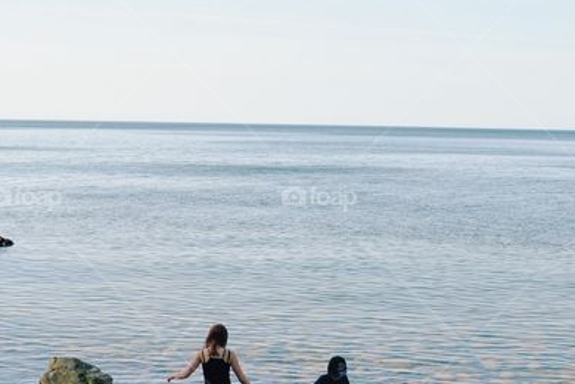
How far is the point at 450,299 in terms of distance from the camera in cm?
4087

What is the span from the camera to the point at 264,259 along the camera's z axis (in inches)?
2071

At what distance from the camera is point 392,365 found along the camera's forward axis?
29.1 meters

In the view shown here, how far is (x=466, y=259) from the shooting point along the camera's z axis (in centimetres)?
5339

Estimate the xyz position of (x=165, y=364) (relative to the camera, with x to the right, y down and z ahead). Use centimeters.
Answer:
(-332, 470, 2933)

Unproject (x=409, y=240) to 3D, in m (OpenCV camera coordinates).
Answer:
(6.99, 2.78, 61.95)

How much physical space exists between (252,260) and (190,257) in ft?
10.6

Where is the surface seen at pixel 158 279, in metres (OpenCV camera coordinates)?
(-5.47, 3.73, 45.66)

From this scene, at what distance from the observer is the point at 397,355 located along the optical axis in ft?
99.8

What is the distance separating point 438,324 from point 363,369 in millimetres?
7519

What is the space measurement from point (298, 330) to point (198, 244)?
25204 mm

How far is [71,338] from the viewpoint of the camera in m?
32.7

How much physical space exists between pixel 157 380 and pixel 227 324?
7754 mm

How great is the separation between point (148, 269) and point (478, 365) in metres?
22.8

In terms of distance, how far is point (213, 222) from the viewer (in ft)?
235

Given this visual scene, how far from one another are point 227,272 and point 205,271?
1095 mm

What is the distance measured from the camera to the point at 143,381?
2728 cm

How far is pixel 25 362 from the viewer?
2955 cm
